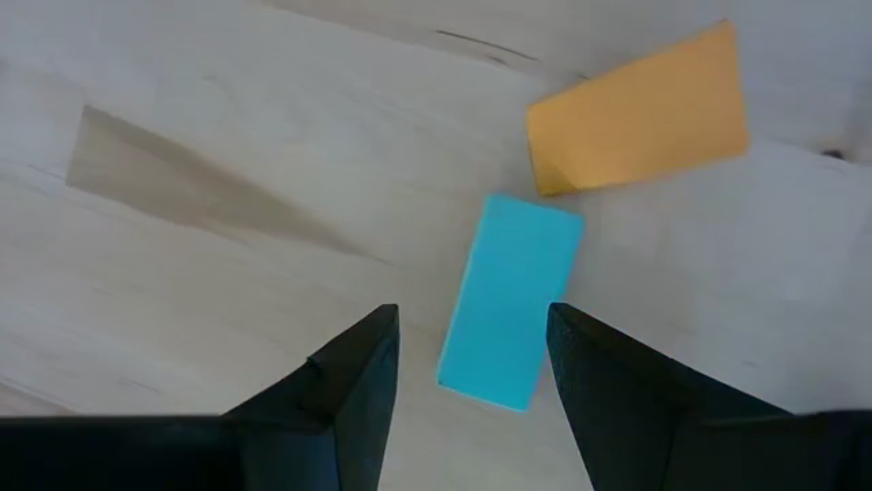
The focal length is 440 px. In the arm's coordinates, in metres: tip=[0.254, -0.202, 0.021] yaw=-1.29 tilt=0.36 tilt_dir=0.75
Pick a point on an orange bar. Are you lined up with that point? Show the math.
Orange bar: pixel (638, 112)
Where the gripper would land: (484, 313)
Offset right in the image ~ 0.041 m
Offset up in the image ~ 0.055 m
Image right, in the arm's axes = (cos(yaw), sin(yaw)) = (cos(-1.29), sin(-1.29)) = (0.277, -0.961)
Image up, in the arm's axes = (-sin(yaw), cos(yaw)) = (0.961, 0.277)
Move = offset right * image right + offset up * image up = 0.041 * (0.277, -0.961) + 0.055 * (0.961, 0.277) = (0.064, -0.024) m
Target = tip + move = (0.254, -0.202) + (0.064, -0.024) = (0.318, -0.226) m
Distance to move = sqrt(0.064**2 + (-0.024)**2) = 0.068 m
Lined up (within 0.02 m)? 0.068 >= 0.02, so no
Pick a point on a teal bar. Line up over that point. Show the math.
Teal bar: pixel (508, 300)
Where the gripper would land: (484, 313)
Offset right in the image ~ 0.007 m
Offset up in the image ~ 0.004 m
Image right, in the arm's axes = (cos(yaw), sin(yaw)) = (cos(-1.29), sin(-1.29)) = (0.277, -0.961)
Image up, in the arm's axes = (-sin(yaw), cos(yaw)) = (0.961, 0.277)
Move = offset right * image right + offset up * image up = 0.007 * (0.277, -0.961) + 0.004 * (0.961, 0.277) = (0.006, -0.006) m
Target = tip + move = (0.254, -0.202) + (0.006, -0.006) = (0.260, -0.208) m
Distance to move = sqrt(0.006**2 + (-0.006)**2) = 0.008 m
Lined up before moving (within 0.02 m)? 0.008 < 0.02, so yes
